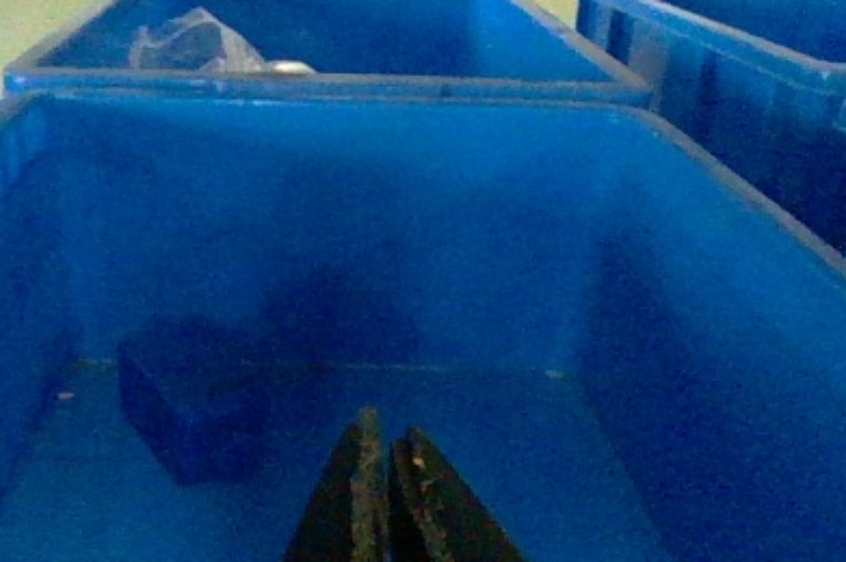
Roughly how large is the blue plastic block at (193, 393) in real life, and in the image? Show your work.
Physical size ≈ 8.2 cm
Endpoints: (187, 321), (201, 480)
Apparent size = √((201 - 187)² + (480 - 321)²) = 160 px
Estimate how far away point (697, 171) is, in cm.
36.4
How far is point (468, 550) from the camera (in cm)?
7.7
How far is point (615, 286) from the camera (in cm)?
43.7
